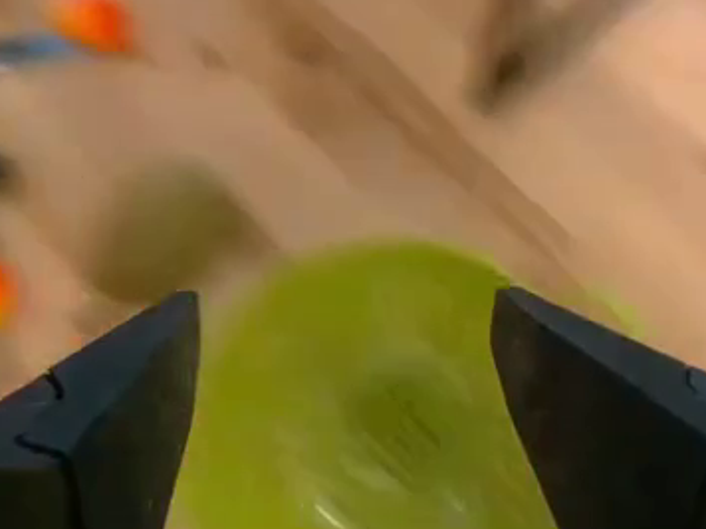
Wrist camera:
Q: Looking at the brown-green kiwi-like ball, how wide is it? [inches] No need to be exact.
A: 3
